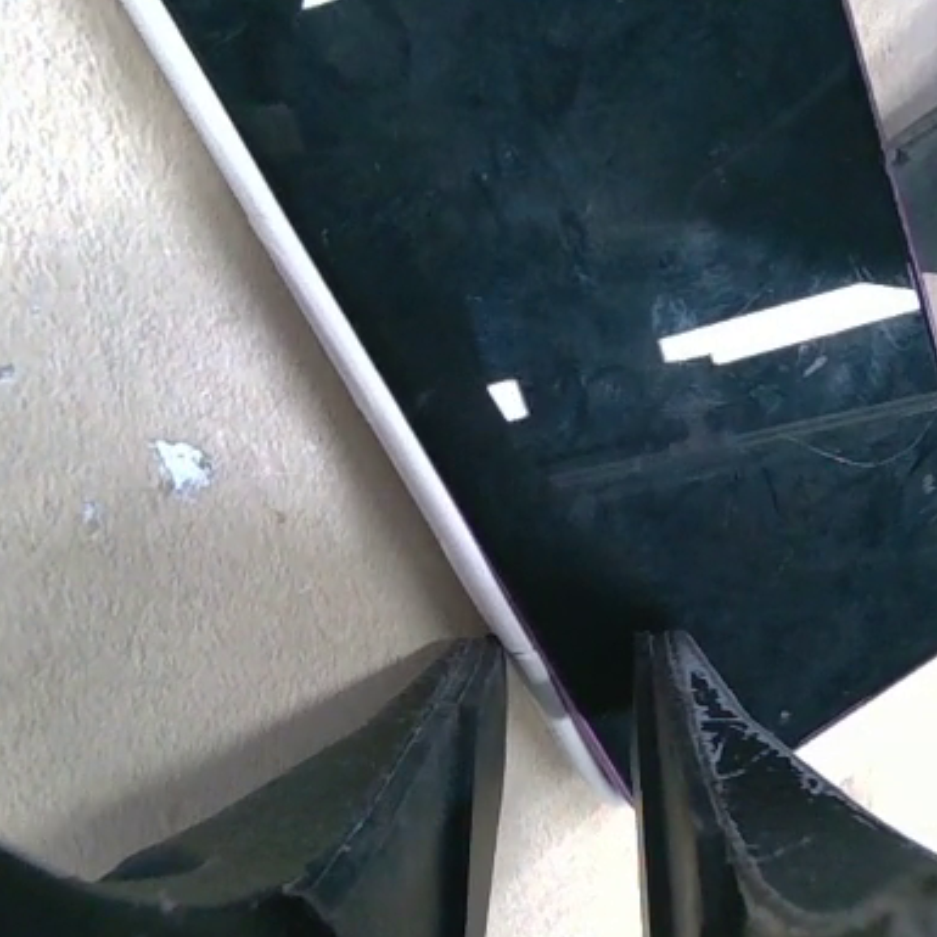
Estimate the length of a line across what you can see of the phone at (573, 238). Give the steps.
Actual size ≈ 7.5 cm
Opposite edges: (340, 375), (862, 70)
Size in pixels = √((862 - 340)² + (375 - 70)²) = 605 px
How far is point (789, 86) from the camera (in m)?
0.128
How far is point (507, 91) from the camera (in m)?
0.115
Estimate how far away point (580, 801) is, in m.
0.175
